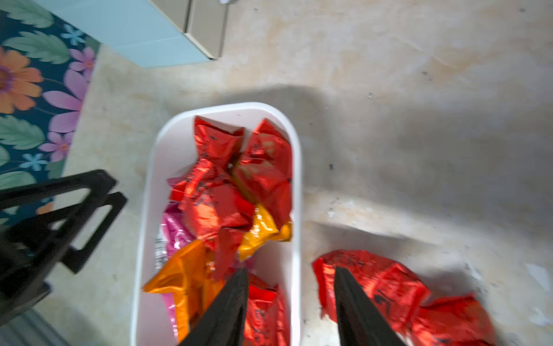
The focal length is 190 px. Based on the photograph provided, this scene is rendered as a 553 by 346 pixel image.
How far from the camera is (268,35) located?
9.70 inches

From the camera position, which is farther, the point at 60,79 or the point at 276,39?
the point at 60,79

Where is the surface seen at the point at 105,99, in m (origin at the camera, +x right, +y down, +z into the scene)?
(-0.300, -0.114, 0.333)

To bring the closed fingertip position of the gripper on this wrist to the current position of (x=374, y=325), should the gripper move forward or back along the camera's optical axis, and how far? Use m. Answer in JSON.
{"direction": "back", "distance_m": 0.034}

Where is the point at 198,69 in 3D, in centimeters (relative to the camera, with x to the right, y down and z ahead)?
(-11.6, -13.5, 27.6)

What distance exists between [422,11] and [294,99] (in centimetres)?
15.1

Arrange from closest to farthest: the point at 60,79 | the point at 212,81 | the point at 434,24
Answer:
the point at 434,24 < the point at 212,81 < the point at 60,79

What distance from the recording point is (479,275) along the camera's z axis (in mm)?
159

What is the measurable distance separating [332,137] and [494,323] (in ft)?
0.629

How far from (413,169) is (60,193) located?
0.278 metres

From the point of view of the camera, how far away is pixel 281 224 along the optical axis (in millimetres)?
144

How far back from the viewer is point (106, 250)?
28.8cm

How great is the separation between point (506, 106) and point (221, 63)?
305 millimetres

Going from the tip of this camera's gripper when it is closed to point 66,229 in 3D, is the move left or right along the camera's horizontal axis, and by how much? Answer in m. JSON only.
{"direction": "left", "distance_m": 0.134}

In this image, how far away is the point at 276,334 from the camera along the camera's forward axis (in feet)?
0.561

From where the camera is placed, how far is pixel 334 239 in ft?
0.637

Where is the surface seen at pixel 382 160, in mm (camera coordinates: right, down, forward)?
(101, -9, 190)

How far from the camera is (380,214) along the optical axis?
185 mm

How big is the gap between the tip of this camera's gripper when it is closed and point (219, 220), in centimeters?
6.0

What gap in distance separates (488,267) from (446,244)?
0.031m

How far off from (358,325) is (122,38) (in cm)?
34.2

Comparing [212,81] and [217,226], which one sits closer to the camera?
[217,226]

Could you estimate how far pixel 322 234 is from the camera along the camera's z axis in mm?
198

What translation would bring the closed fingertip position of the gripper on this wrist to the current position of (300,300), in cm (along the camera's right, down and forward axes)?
(1.4, 3.4, 4.1)

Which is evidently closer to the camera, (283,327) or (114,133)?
(283,327)

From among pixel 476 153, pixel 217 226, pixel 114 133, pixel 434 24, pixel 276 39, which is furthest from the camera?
pixel 114 133

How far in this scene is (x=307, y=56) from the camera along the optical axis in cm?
22.7
